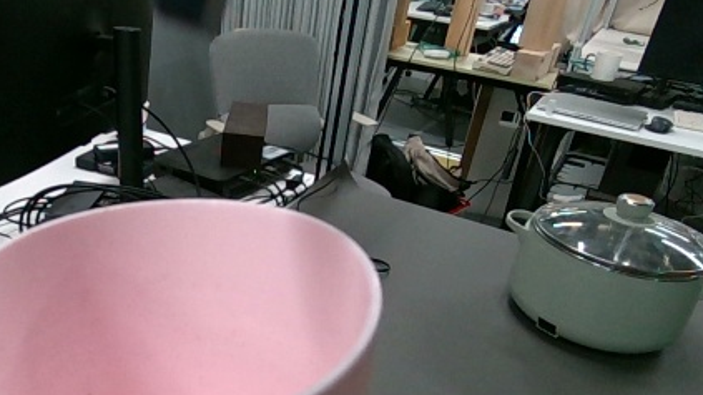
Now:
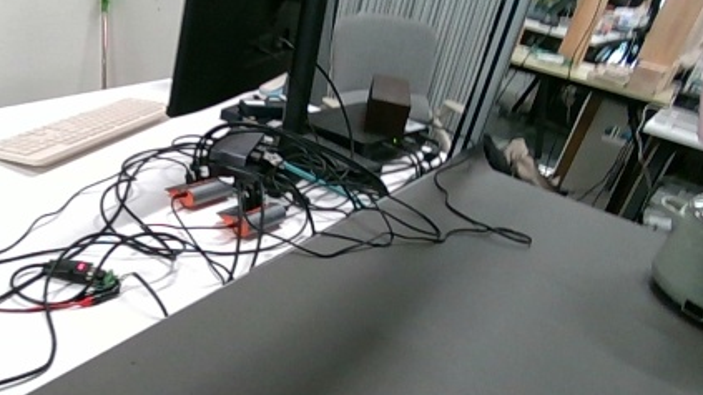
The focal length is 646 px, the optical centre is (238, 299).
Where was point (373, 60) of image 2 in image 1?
[254, 76]
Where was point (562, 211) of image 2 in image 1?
[427, 228]
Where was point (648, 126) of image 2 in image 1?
[532, 114]
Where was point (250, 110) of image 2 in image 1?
[104, 155]
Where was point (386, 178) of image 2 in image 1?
hidden
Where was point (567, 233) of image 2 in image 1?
[429, 252]
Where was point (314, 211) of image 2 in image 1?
hidden
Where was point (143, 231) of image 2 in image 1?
out of view
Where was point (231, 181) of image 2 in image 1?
hidden
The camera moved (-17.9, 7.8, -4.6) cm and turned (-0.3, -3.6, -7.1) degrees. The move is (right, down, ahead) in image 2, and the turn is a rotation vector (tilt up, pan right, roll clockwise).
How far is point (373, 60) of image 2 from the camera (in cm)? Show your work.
In image 1: (254, 76)
Lens distortion: small
With the camera's turn undone = (254, 76) rotated by (0.3, 3.6, 7.1) degrees = (323, 77)
Shift in x = 323 - 373 = -50 px
Pixels from centre = 323 - 238 = 85 px
Depth = (focal length * move right - pixels from centre * move ahead) / shift = (646 * (-17.9) - 85 * (-4.6)) / (-50) = (-11563.4 - (-391)) / (-50) = -11172.4 / (-50) = 223.4 cm
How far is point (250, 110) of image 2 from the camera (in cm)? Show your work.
In image 1: (104, 155)
Lens distortion: small
With the camera's turn undone = (104, 155) rotated by (0.3, 3.6, 7.1) degrees = (164, 140)
Shift in x = 164 - 250 = -86 px
Pixels from centre = 164 - 238 = -74 px
Depth = (focal length * move right - pixels from centre * move ahead) / shift = (646 * (-17.9) - (-74) * (-4.6)) / (-86) = (-11563.4 - 340.4) / (-86) = -11903.8 / (-86) = 138.4 cm
